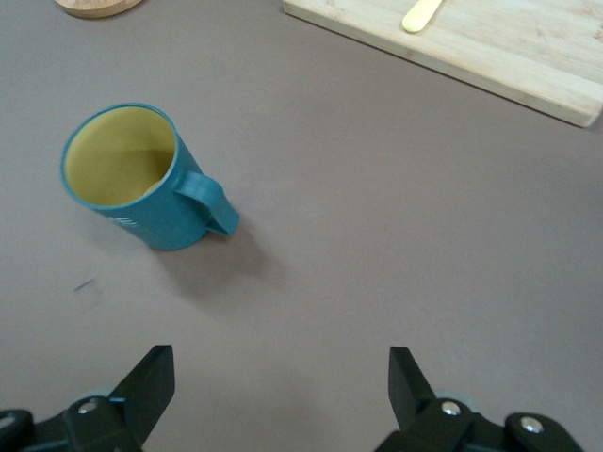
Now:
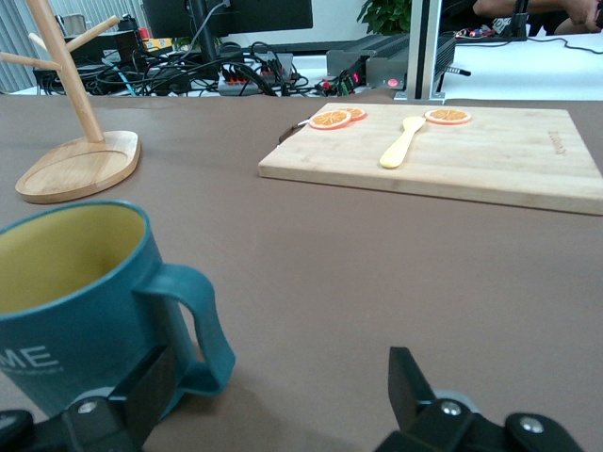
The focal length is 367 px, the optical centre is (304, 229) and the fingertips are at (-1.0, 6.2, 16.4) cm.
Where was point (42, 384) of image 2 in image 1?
[129, 229]
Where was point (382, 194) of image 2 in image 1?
[396, 60]
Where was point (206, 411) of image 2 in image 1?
[222, 240]
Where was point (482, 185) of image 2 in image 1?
[488, 75]
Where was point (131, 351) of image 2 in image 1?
[175, 217]
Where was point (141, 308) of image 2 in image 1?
[178, 198]
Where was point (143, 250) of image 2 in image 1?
[176, 165]
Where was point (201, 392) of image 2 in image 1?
[217, 231]
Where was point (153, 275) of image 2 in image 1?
[183, 180]
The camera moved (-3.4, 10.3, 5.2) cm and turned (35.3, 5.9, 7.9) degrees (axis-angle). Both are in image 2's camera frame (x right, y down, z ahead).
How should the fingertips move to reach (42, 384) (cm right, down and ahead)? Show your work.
Same point in image 1: (129, 229)
Lens distortion: small
Without the rotation = (129, 229) rotated by (-35.3, -5.9, -7.9) degrees = (46, 538)
Shift in y = 538 − 384 = 154 px
Pixels from centre = 538 − 229 = 309 px
Depth = (focal length × move down − pixels from centre × move ahead) / shift = (367 × 10.3 − 309 × 5.2) / 154 = (3780.1 − 1606.8) / 154 = 2173.3 / 154 = 14.1 cm
Right of the camera = (x − centre x) × depth / focal length = (42 − 304) × 14.1 / 367 = -10.1 cm
Down from the camera = (y − centre y) × depth / focal length = (384 − 229) × 14.1 / 367 = 6.0 cm
Offset = (right, down, depth) − fingertips = (-10.1, 6.0, 14.1) − (-1.0, 6.2, 16.4) = (-9.1, -0.2, -2.3) cm
Would closing now pinch that exact spot? no
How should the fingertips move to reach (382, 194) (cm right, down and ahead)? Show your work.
Same point in image 1: (396, 60)
Lens distortion: small
Without the rotation = (396, 60) rotated by (-35.3, -5.9, -7.9) degrees = (343, 290)
Shift in y = 290 − 194 = 96 px
Pixels from centre = 290 − 229 = 61 px
Depth = (focal length × move down − pixels from centre × move ahead) / shift = (367 × 10.3 − 61 × 5.2) / 96 = (3780.1 − 317.2) / 96 = 3462.9 / 96 = 36.1 cm
Right of the camera = (x − centre x) × depth / focal length = (382 − 304) × 36.1 / 367 = 7.7 cm
Down from the camera = (y − centre y) × depth / focal length = (194 − 229) × 36.1 / 367 = -3.4 cm
Offset = (right, down, depth) − fingertips = (7.7, -3.4, 36.1) − (-1.0, 6.2, 16.4) = (8.7, -9.6, 19.7) cm
Would closing now pinch that exact spot? no
